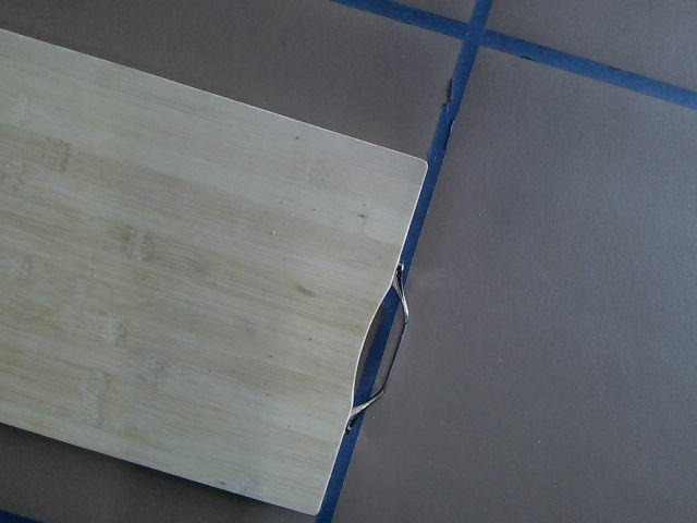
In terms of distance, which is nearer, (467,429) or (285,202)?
(285,202)

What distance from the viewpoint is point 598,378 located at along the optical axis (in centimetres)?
33.7

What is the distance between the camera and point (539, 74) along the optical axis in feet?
1.049

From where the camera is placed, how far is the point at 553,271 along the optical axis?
33.1 centimetres

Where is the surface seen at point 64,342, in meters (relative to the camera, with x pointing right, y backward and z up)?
(-0.185, -0.327, -0.054)

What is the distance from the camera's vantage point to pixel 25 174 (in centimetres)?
31.9

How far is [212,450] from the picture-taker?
1.092ft

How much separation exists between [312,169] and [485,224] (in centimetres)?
11.8

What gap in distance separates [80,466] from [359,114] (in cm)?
30.2

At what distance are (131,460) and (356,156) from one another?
0.249 m

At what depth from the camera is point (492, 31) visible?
1.043 ft

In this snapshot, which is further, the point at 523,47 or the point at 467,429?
the point at 467,429

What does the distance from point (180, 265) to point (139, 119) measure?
9.5cm

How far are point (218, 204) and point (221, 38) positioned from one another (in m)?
0.105

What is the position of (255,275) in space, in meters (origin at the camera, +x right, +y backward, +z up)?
(-0.061, -0.323, -0.010)

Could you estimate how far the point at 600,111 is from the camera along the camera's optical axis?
1.055 feet

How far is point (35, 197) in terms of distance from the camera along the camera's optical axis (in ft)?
1.050

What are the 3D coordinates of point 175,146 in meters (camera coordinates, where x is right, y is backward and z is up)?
(-0.110, -0.317, 0.071)

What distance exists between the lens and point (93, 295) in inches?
12.77

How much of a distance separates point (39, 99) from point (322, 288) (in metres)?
0.214
